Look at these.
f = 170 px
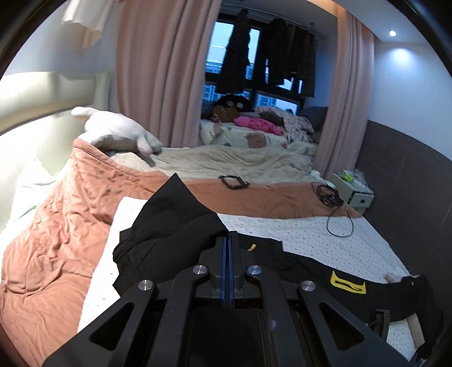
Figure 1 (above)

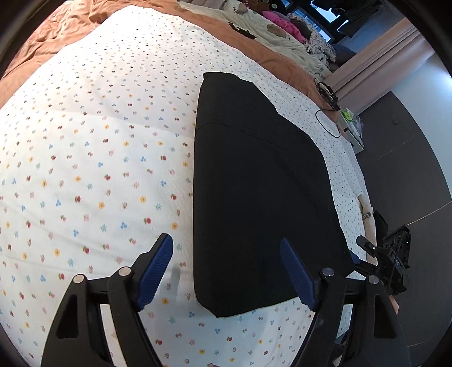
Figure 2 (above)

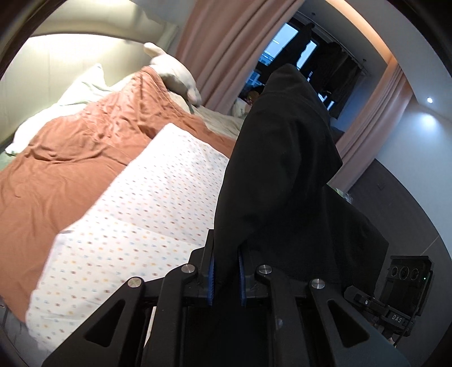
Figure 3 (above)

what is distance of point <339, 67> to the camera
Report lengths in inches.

49.1

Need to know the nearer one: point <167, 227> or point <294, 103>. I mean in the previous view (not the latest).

point <167, 227>

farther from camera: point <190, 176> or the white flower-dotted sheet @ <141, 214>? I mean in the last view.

point <190, 176>

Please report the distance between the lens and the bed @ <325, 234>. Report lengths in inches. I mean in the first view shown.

25.0

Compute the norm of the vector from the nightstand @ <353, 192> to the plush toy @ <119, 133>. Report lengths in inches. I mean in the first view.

69.5

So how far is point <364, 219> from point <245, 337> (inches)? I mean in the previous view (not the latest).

22.7

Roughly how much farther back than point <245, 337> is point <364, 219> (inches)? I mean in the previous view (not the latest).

12.1

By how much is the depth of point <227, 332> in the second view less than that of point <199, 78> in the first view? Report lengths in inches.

33.5

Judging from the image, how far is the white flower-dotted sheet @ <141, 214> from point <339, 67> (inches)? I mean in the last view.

89.3

